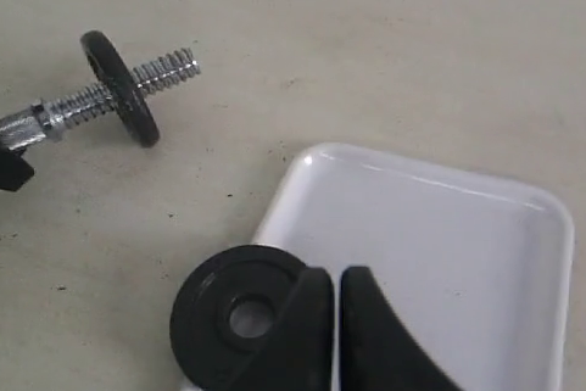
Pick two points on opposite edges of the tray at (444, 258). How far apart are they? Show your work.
Actual size ≈ 21.2 cm
Opposite edges: (300, 157), (564, 332)
Size in pixels = sqrt((564 - 300)^2 + (332 - 157)^2) = 317 px
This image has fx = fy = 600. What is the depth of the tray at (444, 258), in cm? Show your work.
Depth = focal length * actual size / size in pixels = 600 * 21.2 / 317 = 40.1 cm
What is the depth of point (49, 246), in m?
0.419
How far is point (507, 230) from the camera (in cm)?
40.5
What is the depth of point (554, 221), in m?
0.401
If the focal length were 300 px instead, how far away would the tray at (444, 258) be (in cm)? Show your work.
Depth = focal length * actual size / size in pixels = 300 * 21.2 / 317 = 20.1 cm
